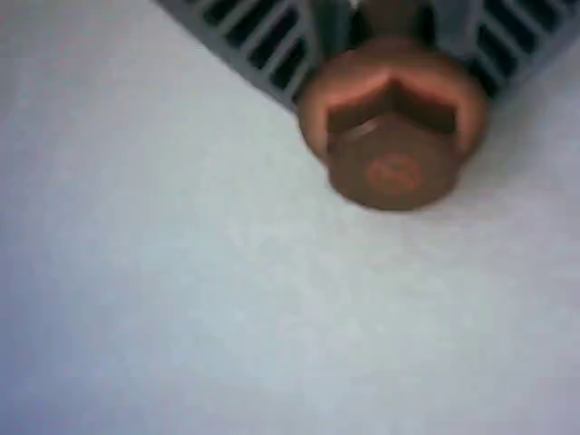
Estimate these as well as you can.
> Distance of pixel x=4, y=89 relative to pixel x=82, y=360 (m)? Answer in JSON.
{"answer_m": 0.081}
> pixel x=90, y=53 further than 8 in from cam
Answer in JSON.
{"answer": false}
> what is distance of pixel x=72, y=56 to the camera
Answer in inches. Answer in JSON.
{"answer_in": 3.6}
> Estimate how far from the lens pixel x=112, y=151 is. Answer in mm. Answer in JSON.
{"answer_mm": 104}
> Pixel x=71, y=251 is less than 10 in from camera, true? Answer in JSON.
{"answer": true}
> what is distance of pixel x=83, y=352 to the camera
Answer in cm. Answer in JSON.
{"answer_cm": 12.5}
